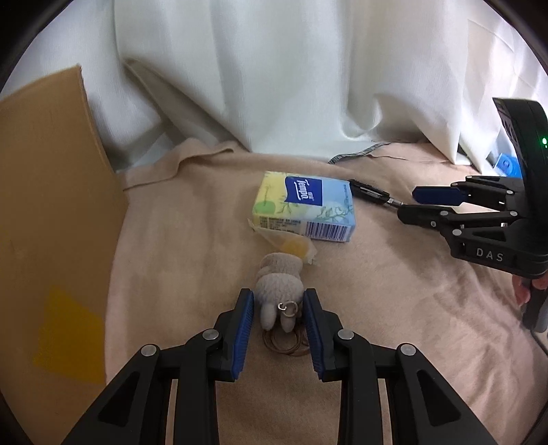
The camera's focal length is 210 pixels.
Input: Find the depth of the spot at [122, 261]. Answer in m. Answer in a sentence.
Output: From the lens, the spot at [122, 261] is about 0.140 meters away.
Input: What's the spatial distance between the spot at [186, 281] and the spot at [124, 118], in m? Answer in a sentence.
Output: As the crow flies, the spot at [186, 281] to the spot at [124, 118] is 0.198 meters.
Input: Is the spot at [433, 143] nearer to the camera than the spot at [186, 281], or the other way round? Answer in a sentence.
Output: Of the spot at [186, 281] and the spot at [433, 143], the lower depth value goes to the spot at [186, 281].
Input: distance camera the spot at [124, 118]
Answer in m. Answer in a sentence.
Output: In this image, the depth of the spot at [124, 118] is roughly 0.160 meters.
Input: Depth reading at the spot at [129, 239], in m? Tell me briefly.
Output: The spot at [129, 239] is at a depth of 0.154 meters.
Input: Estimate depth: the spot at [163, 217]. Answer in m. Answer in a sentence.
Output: The distance from the camera to the spot at [163, 217] is 0.170 meters.
